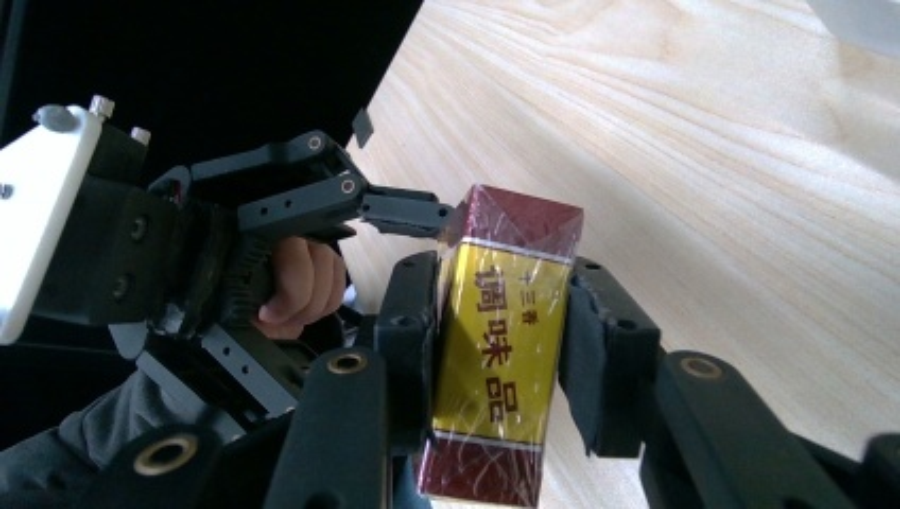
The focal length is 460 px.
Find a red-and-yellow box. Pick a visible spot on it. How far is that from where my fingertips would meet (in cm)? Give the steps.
Where the fingertips would meet: at (486, 281), depth ≈ 11.2 cm
Red-and-yellow box: at (514, 236), depth ≈ 9.1 cm
Forward = object depth − fingertip depth = 9.1 − 11.2 = -2.1 cm
Right of the fingertips ≈ 0.4 cm
Down from the fingertips ≈ -1.0 cm
Total distance = √(forward² + right² + down²) = √((-2.1)² + 0.4² + (-1.0)²) = 2.4 cm
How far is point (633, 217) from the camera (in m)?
0.194
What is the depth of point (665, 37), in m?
0.202
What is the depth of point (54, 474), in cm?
34.1
